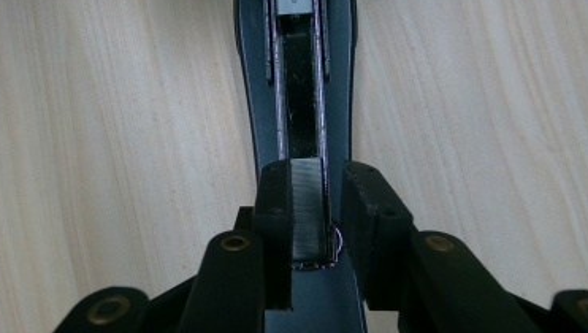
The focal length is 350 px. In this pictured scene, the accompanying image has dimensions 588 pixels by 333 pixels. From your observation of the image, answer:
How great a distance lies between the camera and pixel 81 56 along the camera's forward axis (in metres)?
0.164

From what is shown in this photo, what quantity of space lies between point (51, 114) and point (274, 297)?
15.1 cm

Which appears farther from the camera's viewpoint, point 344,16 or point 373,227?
point 344,16

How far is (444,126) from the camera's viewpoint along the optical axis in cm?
15.7

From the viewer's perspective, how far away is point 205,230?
159mm

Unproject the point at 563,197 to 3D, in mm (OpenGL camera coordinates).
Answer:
(119, -14, -154)

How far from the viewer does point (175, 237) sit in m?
0.159

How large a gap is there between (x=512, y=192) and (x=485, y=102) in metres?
0.042

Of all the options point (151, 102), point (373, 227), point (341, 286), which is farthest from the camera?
point (151, 102)

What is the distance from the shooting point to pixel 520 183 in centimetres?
15.5

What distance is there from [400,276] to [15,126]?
0.612 feet

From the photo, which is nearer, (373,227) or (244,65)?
(373,227)

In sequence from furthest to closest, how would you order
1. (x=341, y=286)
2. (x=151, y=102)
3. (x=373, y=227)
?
(x=151, y=102)
(x=341, y=286)
(x=373, y=227)

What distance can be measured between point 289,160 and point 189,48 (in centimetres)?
9.6

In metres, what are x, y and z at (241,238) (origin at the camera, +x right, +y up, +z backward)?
(-0.011, -0.015, -0.073)

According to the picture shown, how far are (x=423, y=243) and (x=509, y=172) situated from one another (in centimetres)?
10.9

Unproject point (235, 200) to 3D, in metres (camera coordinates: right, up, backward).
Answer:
(-0.027, -0.016, -0.159)

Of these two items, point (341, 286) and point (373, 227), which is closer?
point (373, 227)

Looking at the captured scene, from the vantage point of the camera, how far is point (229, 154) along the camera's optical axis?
0.160 m

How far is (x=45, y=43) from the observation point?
0.164m

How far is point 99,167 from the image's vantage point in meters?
0.161

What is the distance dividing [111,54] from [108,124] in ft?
0.111

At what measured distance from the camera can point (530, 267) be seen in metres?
0.153
